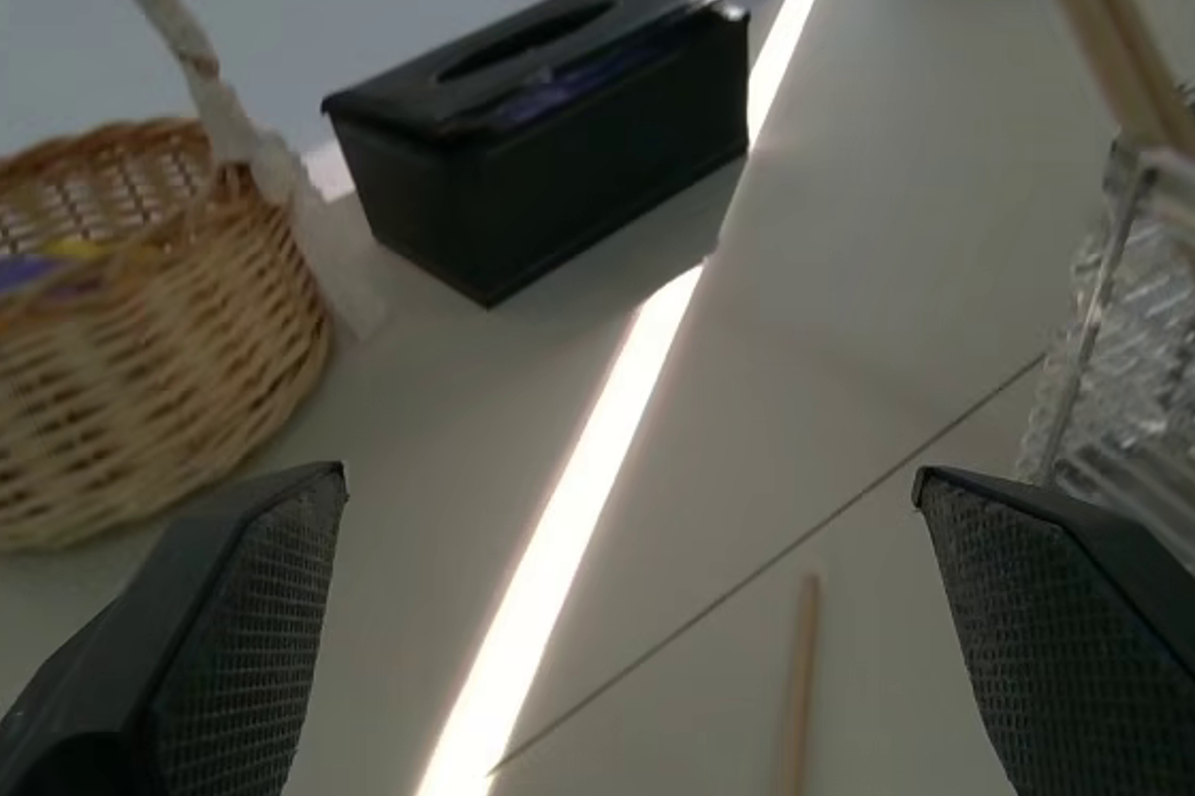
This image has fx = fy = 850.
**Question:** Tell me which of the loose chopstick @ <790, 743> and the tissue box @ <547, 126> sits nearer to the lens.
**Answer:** the loose chopstick

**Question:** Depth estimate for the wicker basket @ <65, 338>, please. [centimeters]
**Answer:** approx. 30.7 centimeters

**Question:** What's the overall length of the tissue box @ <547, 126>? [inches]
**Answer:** approx. 9.0 inches

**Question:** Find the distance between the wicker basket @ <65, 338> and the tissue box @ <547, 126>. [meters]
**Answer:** approx. 0.229 meters

